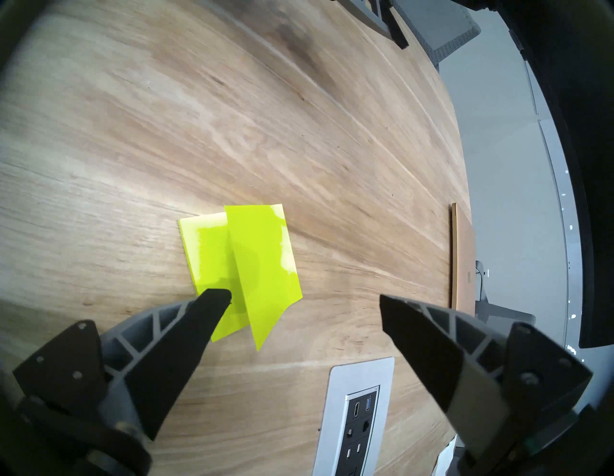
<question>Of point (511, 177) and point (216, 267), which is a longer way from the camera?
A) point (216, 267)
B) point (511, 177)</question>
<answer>B</answer>
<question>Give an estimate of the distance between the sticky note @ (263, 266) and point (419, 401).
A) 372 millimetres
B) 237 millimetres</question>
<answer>A</answer>
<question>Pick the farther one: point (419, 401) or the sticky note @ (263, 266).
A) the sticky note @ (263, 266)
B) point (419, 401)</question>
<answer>B</answer>
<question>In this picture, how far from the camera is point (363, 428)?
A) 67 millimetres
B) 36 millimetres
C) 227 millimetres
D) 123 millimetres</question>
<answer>C</answer>
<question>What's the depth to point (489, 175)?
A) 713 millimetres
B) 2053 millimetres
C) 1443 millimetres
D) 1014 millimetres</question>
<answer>B</answer>
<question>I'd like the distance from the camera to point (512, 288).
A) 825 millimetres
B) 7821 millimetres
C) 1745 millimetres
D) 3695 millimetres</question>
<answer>C</answer>
